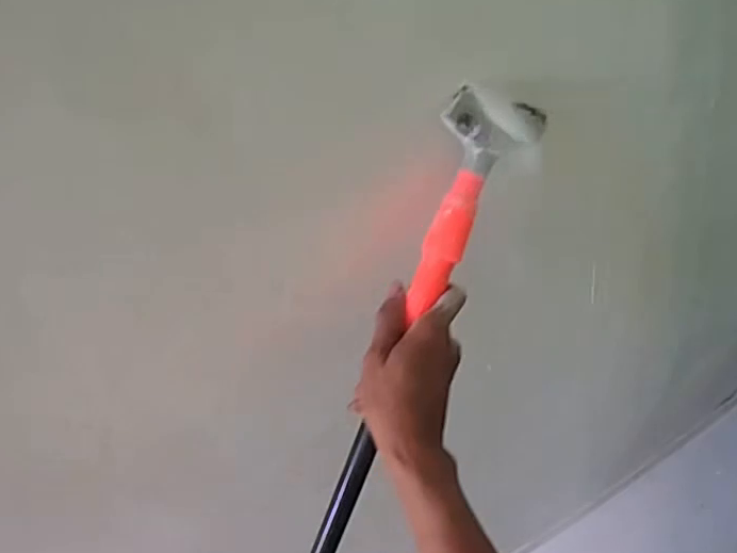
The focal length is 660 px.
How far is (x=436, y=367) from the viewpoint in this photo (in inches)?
18.67

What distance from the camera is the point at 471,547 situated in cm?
41.3

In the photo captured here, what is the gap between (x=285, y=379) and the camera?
58.2 cm

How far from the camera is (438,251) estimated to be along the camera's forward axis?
49.7cm

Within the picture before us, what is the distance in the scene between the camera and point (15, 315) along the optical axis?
16.40 inches

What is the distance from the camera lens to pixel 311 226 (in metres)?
0.472

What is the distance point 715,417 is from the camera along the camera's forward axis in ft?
5.405
